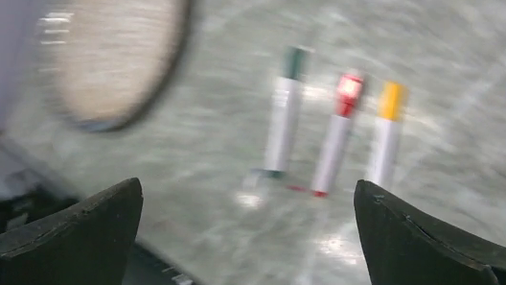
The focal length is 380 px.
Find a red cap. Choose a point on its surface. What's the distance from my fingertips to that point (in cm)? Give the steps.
Where the fingertips would meet: pixel (245, 189), depth ≈ 14.9 cm
Red cap: pixel (351, 84), depth ≈ 31.9 cm
Ahead = object depth - fingertip depth = 31.9 - 14.9 = 17.0 cm
Right of the fingertips ≈ 8.3 cm
Down from the fingertips ≈ -6.8 cm
Distance = √(ahead² + right² + down²) = √(17.0² + 8.3² + (-6.8)²) = 20.1 cm
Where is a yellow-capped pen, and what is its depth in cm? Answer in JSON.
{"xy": [393, 96], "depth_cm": 30.9}
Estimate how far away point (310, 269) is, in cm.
32.6
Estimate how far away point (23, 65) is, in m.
0.659
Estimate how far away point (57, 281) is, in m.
0.090
